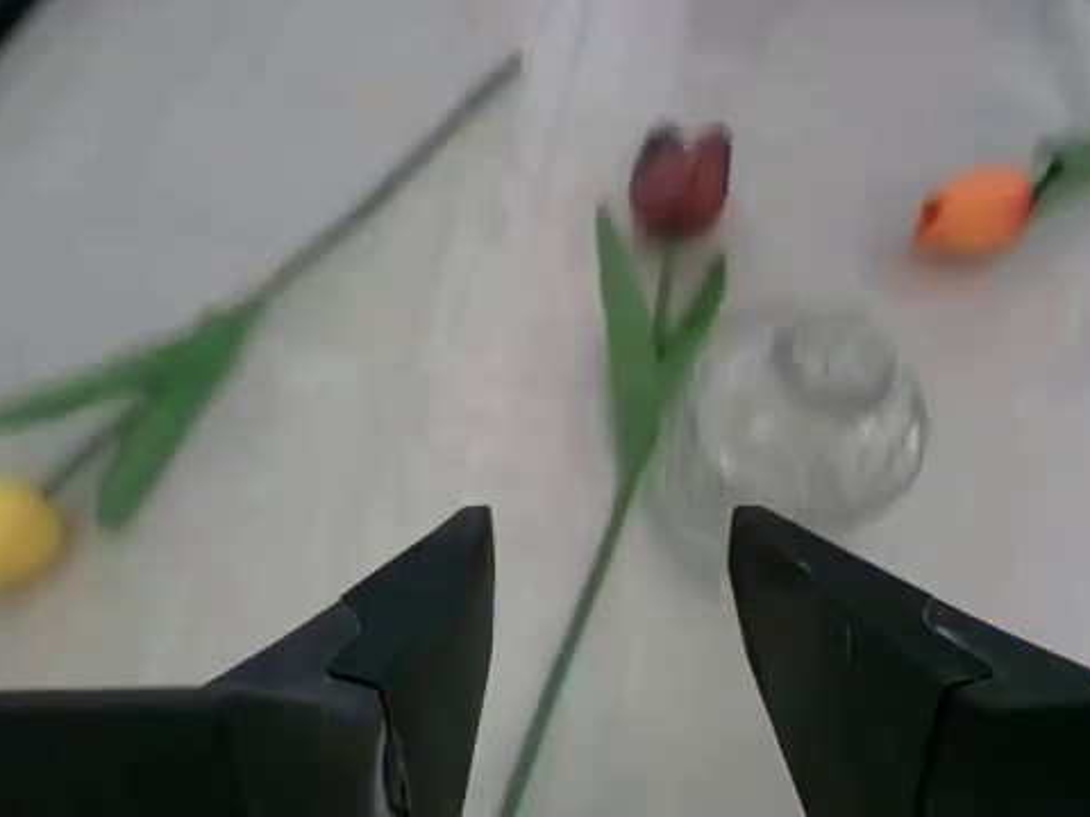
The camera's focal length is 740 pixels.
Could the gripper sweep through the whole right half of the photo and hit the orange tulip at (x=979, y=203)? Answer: yes
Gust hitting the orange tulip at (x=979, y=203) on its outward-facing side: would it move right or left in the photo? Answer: left
